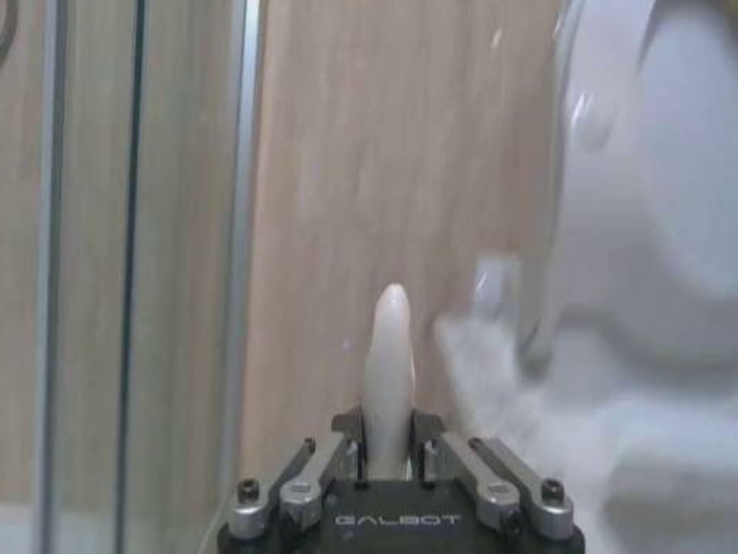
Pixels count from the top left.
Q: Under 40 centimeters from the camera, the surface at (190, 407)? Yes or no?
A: no
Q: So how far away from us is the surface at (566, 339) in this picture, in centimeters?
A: That's 52.9 centimeters.
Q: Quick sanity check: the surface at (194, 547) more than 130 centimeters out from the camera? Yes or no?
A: no
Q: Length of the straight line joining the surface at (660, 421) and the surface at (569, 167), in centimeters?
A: Straight line: 25.7 centimeters.
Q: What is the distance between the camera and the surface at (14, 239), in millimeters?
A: 807 millimeters or so.
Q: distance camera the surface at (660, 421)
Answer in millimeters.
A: Maybe 537 millimeters.
